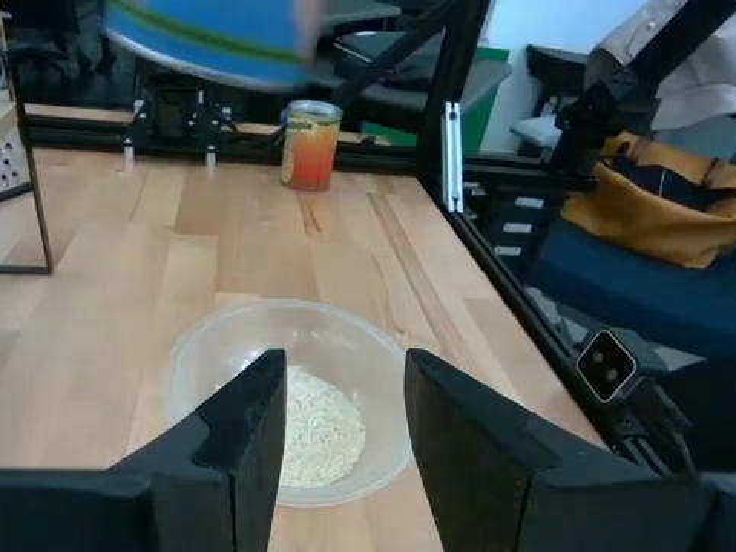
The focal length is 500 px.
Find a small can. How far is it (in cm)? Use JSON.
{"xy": [312, 115], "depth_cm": 58.3}
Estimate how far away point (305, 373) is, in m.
0.35
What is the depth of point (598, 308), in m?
1.14
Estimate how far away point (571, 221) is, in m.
1.36
